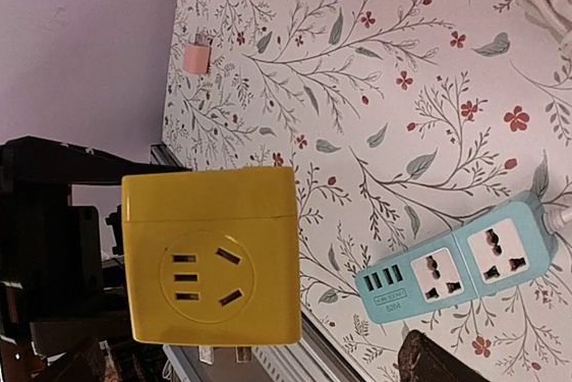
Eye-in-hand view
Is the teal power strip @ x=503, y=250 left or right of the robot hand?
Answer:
Right
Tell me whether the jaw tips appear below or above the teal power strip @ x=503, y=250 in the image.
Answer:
Below
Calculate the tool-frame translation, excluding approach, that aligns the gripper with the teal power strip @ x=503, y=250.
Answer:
15 cm right / 2 cm down
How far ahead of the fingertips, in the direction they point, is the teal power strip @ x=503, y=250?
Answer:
7 cm
